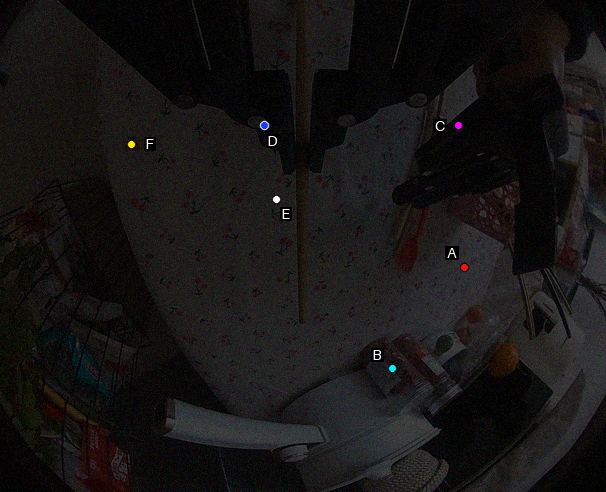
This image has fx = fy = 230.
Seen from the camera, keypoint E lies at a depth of 0.187 metres.
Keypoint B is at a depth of 0.259 metres.
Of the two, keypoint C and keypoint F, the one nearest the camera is keypoint C.
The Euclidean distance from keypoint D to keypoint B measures 0.327 metres.
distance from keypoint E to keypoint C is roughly 0.143 metres
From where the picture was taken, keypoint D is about 0.081 metres away.
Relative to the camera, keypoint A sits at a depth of 0.330 metres.
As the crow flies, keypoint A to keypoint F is 0.472 metres.
